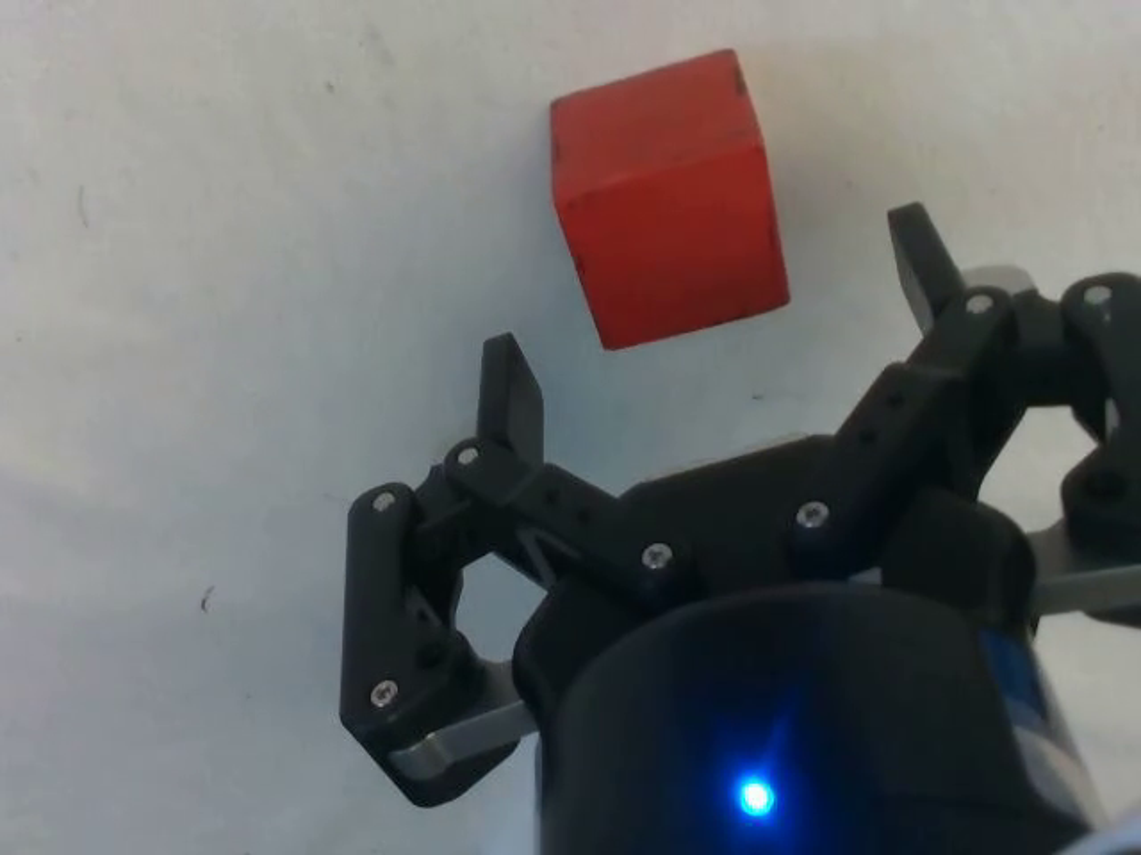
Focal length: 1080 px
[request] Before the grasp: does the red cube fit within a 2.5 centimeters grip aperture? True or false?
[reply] False
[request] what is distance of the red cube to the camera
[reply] 24.9 centimeters
